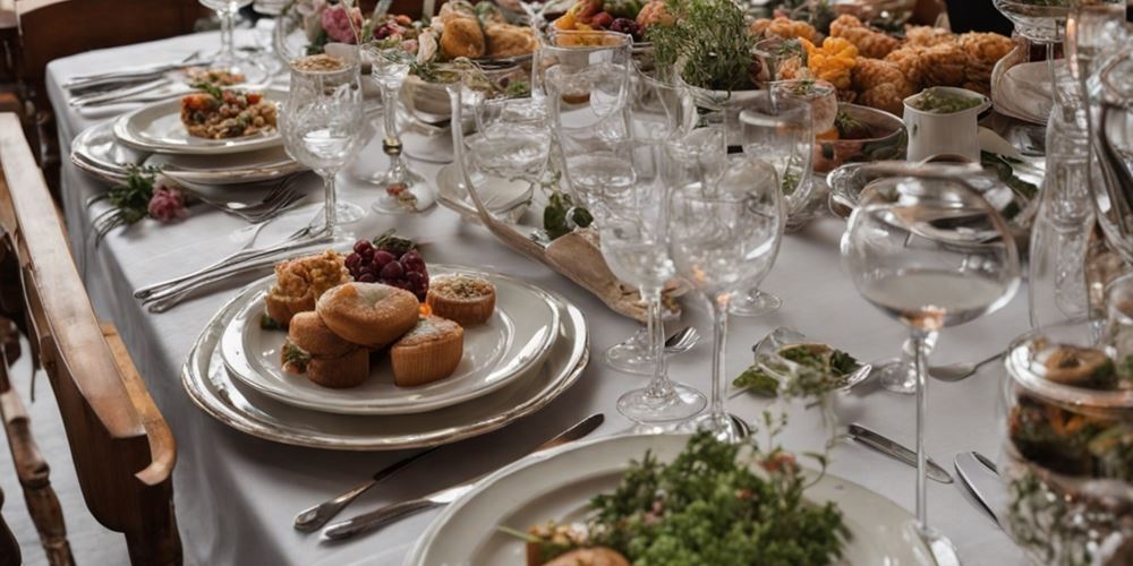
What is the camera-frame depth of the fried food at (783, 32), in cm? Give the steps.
Edge pixels: (752, 30), (823, 36)
Actual size parallel to the image plane ≈ 12.7 cm
Size in pixels = √((823 - 752)² + (36 - 30)²) = 71 px
Focal length ≈ 1220 px
Distance = focal length × actual size / size in pixels = 1220 × 12.7 / 71 = 218.2 cm
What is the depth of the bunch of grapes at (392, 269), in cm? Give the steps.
Edge pixels: (345, 257), (429, 281)
Actual size parallel to the image plane ≈ 10.1 cm
Size in pixels = √((429 - 345)² + (281 - 257)²) = 87 px
Distance = focal length × actual size / size in pixels = 1220 × 10.1 / 87 = 141.6 cm
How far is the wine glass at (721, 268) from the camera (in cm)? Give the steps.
Edge pixels: (727, 154), (727, 439)
Actual size parallel to the image plane ≈ 24.1 cm
Size in pixels = 439 - 154 = 285 px
Distance = focal length × actual size / size in pixels = 1220 × 24.1 / 285 = 103.2 cm
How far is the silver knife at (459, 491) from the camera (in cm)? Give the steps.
Edge pixels: (320, 540), (604, 422)
Actual size parallel to the image plane ≈ 26.5 cm
Size in pixels = √((604 - 320)² + (540 - 422)²) = 308 px
Distance = focal length × actual size / size in pixels = 1220 × 26.5 / 308 = 105.0 cm
